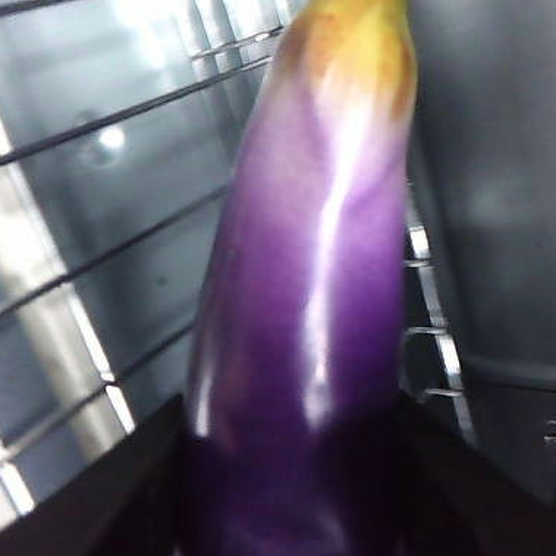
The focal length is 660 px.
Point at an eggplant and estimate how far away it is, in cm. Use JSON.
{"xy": [311, 332], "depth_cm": 9.1}
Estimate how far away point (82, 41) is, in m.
0.204
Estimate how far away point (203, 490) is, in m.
0.096
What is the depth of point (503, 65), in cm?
22.8
